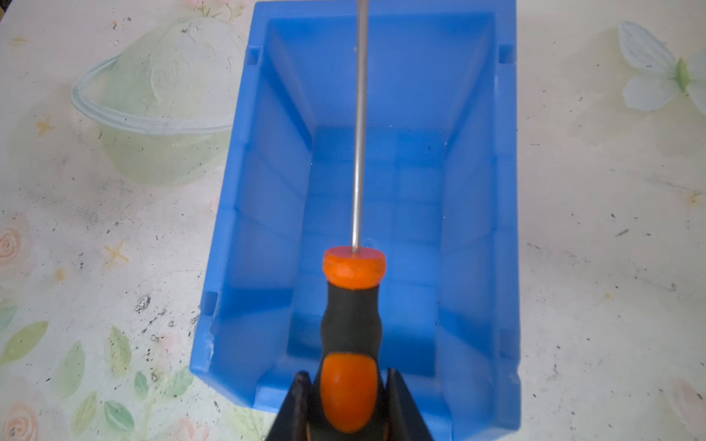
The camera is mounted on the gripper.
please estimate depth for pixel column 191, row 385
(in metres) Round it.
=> Roughly 0.24 m
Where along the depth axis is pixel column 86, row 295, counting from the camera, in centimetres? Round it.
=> Roughly 27 cm
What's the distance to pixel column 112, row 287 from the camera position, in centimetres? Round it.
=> Roughly 27 cm
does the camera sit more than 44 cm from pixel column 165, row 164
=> No
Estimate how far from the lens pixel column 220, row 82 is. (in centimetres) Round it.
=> Roughly 30 cm
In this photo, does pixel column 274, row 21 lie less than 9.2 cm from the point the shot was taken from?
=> No
